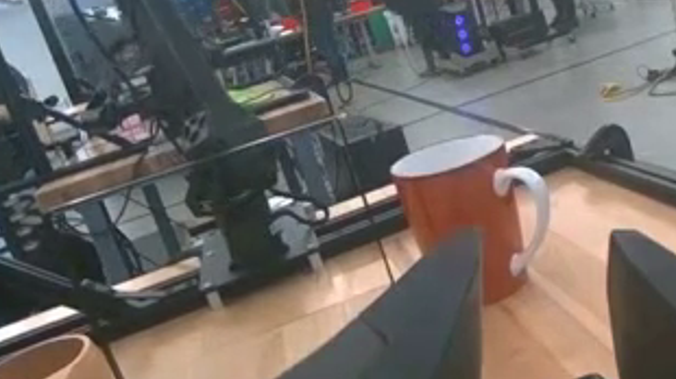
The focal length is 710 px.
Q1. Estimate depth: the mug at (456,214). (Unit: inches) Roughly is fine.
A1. 21

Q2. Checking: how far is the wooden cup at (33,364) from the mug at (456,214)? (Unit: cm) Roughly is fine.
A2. 35

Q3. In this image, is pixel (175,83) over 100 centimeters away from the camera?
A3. nope

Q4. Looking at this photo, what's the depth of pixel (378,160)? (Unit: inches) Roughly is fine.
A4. 106

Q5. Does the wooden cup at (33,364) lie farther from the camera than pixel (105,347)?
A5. nope

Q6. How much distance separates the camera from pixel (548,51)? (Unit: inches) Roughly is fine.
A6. 188

